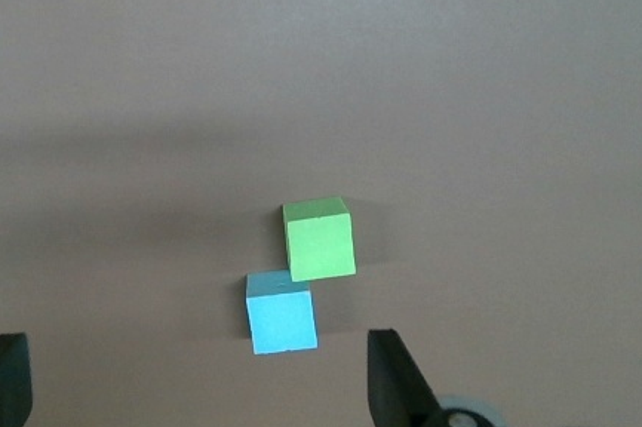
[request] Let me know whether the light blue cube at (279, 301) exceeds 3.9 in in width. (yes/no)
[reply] no
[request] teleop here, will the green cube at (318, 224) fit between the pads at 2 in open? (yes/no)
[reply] no
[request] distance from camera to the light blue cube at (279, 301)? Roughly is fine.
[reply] The depth is 54 cm.
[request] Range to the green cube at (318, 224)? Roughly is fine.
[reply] 53 cm from the camera.
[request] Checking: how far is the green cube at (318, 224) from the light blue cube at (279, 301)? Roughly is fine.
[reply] The distance is about 8 cm.
